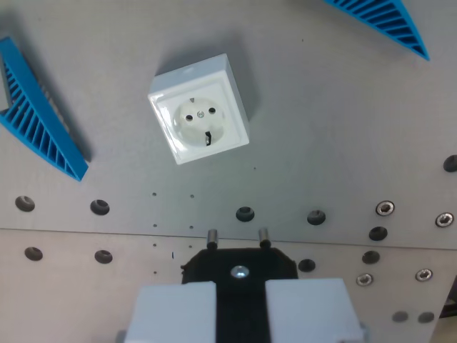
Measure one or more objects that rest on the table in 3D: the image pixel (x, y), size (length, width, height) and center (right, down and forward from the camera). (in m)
- white power socket: [198, 108], [0.062, 0.062, 0.050], [-0.020, -0.052, 0.342] m

